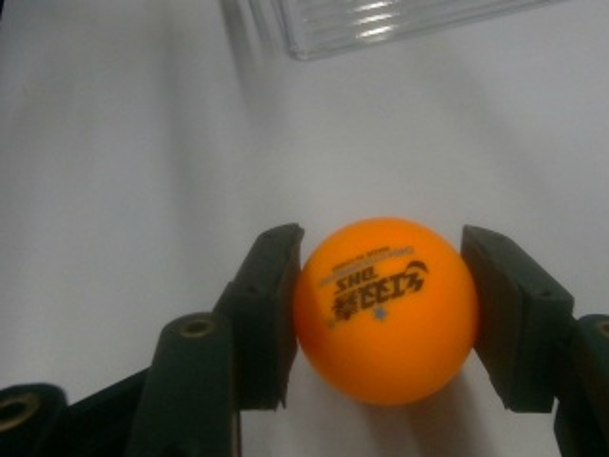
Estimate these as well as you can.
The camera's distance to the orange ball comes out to 6.2 cm.
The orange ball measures 3.2 cm across.
